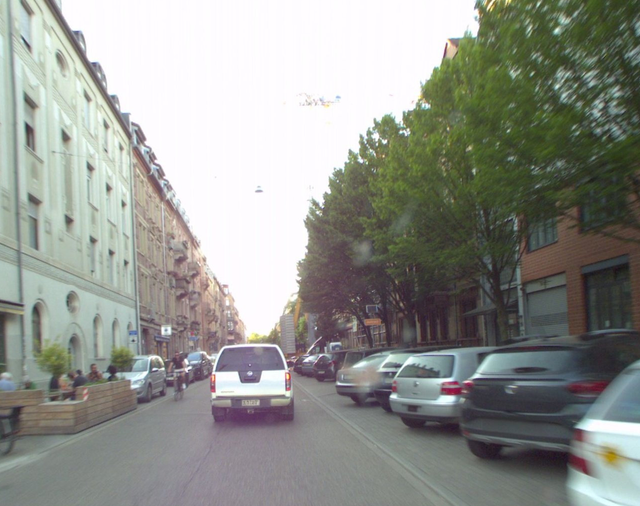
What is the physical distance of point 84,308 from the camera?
20.5 meters

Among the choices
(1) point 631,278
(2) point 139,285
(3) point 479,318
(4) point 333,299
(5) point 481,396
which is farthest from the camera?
(4) point 333,299

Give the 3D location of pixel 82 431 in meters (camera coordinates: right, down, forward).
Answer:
(-4.82, 3.50, 8.77)

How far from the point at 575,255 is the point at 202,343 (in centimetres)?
5065

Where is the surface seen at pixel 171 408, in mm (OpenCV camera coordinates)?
(-4381, 4447, 13256)

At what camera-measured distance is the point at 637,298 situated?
679 inches

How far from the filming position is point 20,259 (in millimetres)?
14916

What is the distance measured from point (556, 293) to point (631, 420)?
20.3 meters

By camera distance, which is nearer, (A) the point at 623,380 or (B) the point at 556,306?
(A) the point at 623,380

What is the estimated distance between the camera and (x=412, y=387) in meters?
8.54

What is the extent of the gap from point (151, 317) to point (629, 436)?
32.0 metres

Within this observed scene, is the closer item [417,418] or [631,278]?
[417,418]

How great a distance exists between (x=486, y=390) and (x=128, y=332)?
79.3 ft

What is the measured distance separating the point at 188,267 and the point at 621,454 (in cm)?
5414

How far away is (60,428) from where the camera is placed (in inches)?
343

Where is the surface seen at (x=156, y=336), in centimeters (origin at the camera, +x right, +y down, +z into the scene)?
(-1221, 599, 3424)

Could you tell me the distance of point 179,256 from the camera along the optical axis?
45.8 meters

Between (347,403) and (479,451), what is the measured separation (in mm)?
8045

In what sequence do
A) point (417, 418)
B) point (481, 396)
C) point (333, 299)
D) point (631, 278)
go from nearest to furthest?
point (481, 396), point (417, 418), point (631, 278), point (333, 299)

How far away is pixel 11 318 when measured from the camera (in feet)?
46.2

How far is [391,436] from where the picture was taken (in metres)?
8.11

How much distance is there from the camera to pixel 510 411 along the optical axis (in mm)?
5733

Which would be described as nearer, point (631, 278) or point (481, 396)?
point (481, 396)
